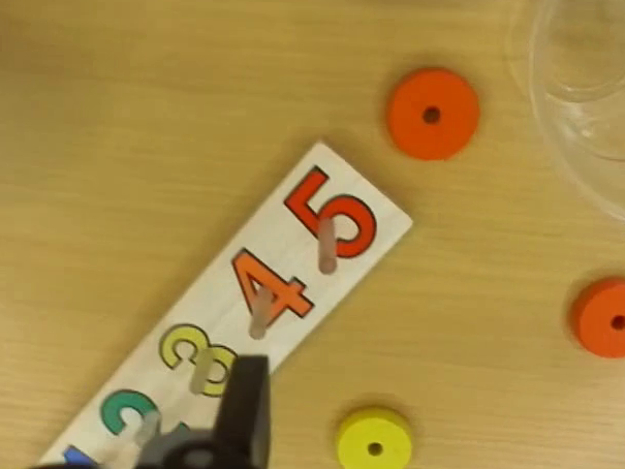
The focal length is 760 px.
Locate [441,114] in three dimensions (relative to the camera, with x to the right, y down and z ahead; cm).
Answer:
(5.3, -4.9, 31.0)

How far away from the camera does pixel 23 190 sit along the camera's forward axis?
0.34 meters

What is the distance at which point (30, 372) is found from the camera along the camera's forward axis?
36.2 centimetres

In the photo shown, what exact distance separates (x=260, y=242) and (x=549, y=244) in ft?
0.41

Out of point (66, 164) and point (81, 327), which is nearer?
point (66, 164)

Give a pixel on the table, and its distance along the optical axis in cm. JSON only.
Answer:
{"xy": [113, 111], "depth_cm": 32.5}

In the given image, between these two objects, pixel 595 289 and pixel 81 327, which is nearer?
pixel 595 289

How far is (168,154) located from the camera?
1.079 feet

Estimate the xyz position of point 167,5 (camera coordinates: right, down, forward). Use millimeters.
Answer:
(-58, -92, 312)

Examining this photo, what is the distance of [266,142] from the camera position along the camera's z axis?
12.81 inches

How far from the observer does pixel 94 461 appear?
1.183ft

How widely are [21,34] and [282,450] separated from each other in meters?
0.22

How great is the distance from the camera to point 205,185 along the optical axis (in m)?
0.33

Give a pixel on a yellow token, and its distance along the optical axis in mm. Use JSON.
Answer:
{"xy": [373, 445], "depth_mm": 359}

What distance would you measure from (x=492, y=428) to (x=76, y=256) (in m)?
0.21

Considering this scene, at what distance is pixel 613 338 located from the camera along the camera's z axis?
333mm

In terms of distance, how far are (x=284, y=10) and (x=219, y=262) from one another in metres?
0.11

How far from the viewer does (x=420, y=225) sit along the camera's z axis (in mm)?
333
